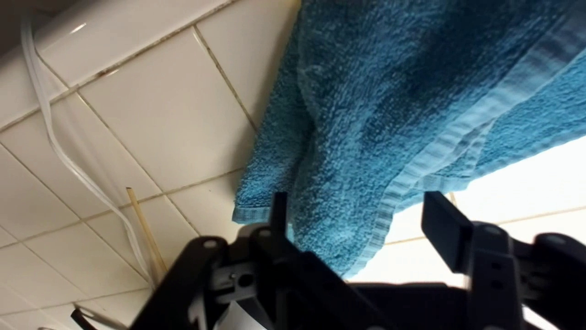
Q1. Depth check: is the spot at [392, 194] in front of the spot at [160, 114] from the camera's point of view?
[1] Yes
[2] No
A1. 1

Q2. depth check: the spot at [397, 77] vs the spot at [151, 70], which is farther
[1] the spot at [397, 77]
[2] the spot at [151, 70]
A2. 2

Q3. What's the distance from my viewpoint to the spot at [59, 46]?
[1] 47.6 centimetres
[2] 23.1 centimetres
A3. 2

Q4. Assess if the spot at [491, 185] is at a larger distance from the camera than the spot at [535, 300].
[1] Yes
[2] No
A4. 1

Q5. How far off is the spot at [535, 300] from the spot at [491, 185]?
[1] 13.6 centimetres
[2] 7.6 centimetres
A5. 1

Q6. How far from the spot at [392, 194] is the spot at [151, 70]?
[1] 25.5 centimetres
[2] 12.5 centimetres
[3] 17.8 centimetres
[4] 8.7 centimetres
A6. 3

